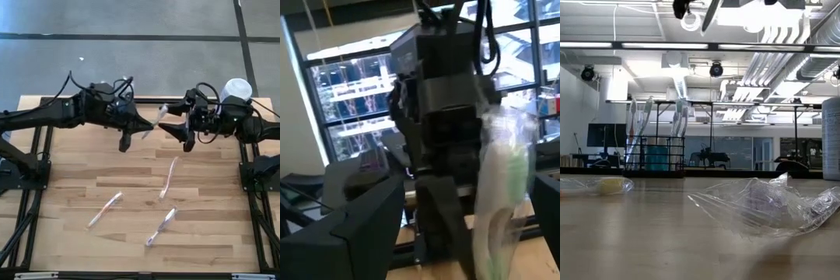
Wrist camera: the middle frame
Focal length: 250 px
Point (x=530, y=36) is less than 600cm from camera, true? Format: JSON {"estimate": true}
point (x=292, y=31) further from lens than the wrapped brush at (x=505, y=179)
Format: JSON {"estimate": true}
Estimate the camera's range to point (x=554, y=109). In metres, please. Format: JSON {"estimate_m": 2.089}
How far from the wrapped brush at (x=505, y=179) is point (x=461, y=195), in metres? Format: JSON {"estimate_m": 0.108}
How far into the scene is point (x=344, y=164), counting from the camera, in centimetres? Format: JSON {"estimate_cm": 137.6}
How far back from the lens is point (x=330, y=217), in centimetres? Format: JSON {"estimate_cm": 7.0}
